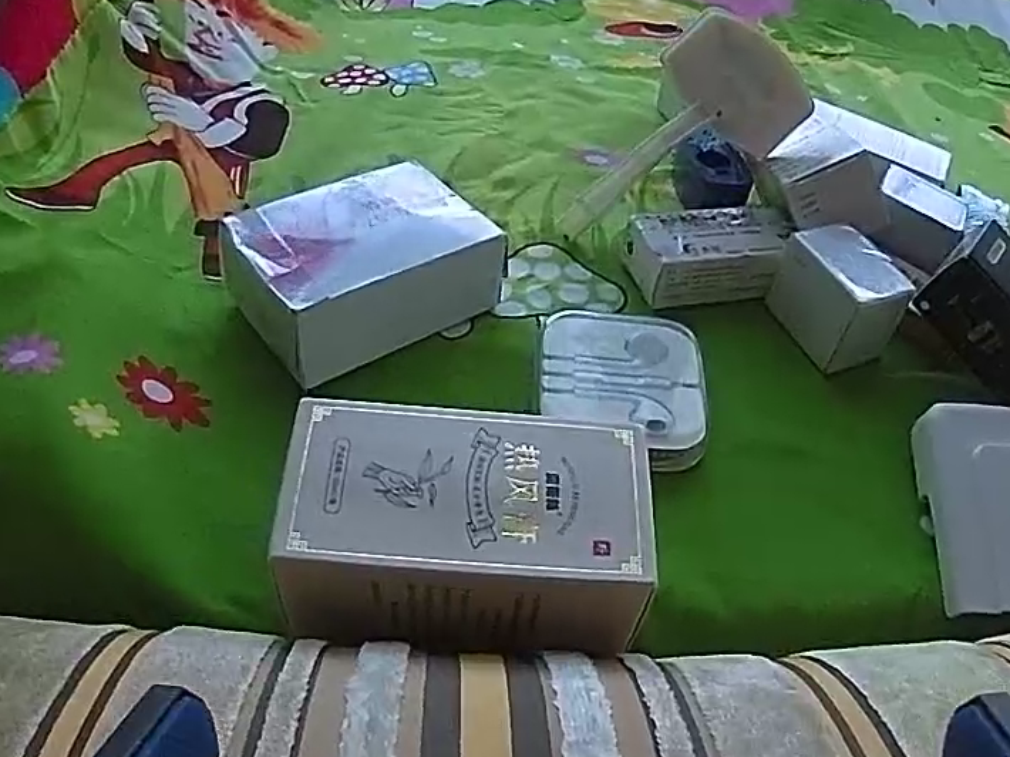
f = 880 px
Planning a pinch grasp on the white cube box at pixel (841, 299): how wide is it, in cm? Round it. 6
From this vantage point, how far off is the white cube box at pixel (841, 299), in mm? 323
